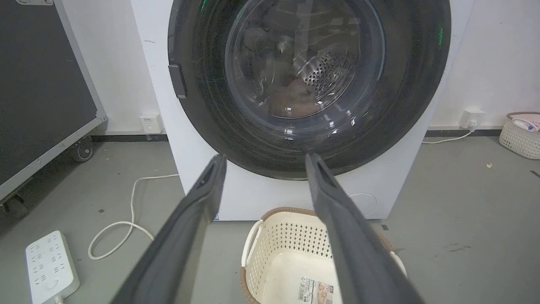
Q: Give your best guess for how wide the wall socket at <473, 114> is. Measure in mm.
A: 106 millimetres
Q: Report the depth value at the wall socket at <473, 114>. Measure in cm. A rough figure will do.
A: 102 centimetres
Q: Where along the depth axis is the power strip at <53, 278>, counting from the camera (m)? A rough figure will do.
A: 0.51 metres
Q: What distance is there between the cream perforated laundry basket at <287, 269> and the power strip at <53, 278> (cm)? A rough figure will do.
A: 63 centimetres
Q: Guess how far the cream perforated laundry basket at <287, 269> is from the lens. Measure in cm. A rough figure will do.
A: 55 centimetres
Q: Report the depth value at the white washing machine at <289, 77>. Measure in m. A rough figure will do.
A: 0.45 metres
